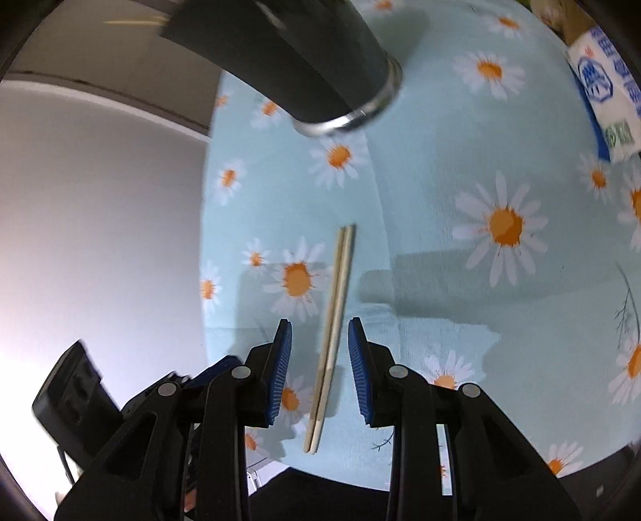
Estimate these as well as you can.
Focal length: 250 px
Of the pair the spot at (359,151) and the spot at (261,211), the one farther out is the spot at (261,211).
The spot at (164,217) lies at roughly one thousand two hundred twenty-three millimetres from the camera.
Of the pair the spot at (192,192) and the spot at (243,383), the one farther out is the spot at (192,192).
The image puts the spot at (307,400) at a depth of one hundred eighty-one millimetres.
